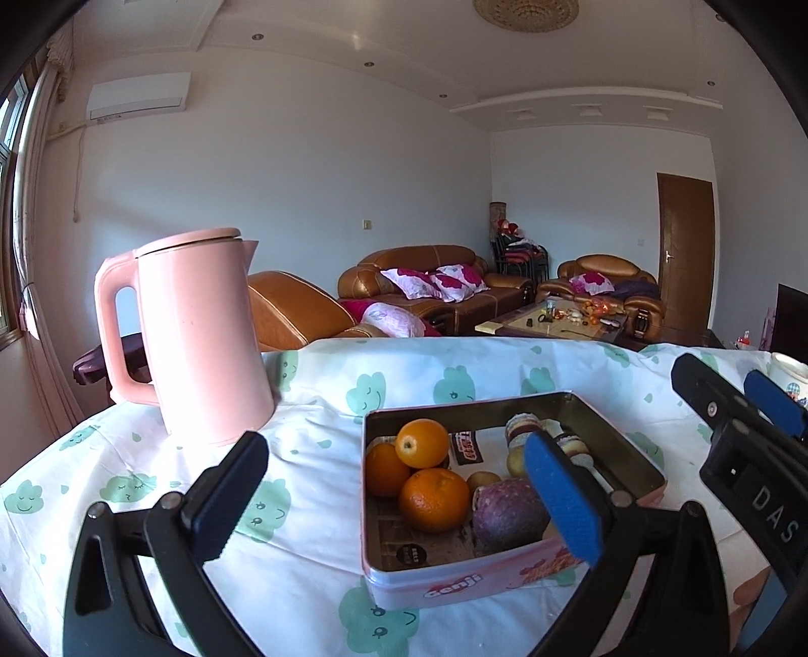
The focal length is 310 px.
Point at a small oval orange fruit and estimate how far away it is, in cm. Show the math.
Position in the image: (422, 441)
Edges: (395, 443), (449, 443)
Size in pixels = 449 - 395 = 54 px
Real size ~ 3.6 cm
Depth = focal length * real size / size in pixels = 310 * 3.6 / 54 = 20.7 cm
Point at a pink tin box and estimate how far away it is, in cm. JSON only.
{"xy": [442, 578], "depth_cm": 11.4}
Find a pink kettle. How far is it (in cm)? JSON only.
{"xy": [208, 386], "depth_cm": 26.4}
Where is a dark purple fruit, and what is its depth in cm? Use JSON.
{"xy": [511, 516], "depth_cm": 14.8}
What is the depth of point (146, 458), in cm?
23.3
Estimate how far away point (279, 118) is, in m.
1.939
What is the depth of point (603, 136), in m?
2.785
